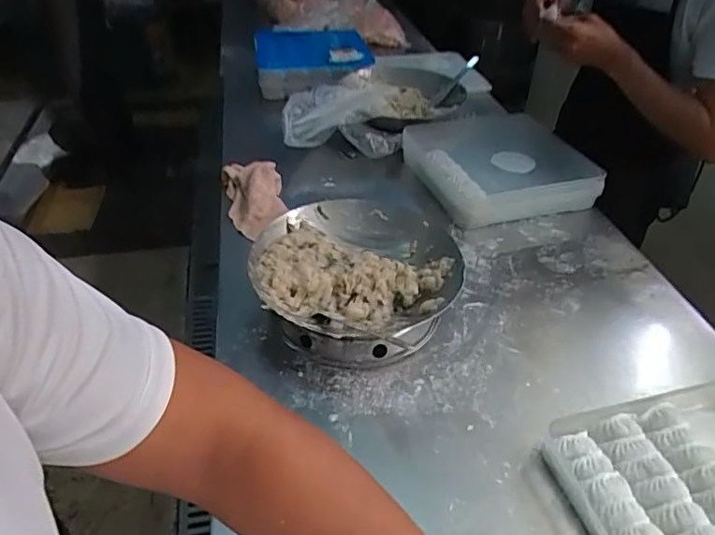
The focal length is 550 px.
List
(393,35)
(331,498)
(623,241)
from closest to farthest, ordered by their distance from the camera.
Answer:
1. (331,498)
2. (623,241)
3. (393,35)

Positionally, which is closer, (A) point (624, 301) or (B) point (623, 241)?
(A) point (624, 301)

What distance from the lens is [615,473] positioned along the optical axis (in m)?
0.581

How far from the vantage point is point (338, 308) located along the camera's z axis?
29.85 inches

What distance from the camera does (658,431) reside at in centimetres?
62.1

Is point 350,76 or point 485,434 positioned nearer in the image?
point 485,434

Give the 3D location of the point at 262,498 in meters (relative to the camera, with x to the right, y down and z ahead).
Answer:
(-0.064, 0.154, 0.366)

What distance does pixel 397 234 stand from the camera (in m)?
0.868

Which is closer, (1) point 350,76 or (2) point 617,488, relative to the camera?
(2) point 617,488

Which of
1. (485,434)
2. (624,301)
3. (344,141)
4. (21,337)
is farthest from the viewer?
(344,141)

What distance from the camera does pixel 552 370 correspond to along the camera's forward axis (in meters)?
0.730

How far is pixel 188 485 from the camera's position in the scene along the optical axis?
0.358 metres

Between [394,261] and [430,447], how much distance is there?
27.2 centimetres

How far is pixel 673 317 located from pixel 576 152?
47.8 cm

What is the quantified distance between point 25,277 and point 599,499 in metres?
0.550

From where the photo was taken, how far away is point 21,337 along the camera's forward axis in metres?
0.255

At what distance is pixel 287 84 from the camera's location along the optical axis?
1373 mm

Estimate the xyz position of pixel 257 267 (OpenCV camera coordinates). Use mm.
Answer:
(-138, 1, 757)

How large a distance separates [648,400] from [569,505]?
0.167m

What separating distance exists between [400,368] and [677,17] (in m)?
0.627

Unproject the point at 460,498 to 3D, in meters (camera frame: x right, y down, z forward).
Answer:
(0.110, 0.247, 0.583)

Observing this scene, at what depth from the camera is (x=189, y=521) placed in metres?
1.436

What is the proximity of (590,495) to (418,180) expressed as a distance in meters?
0.691
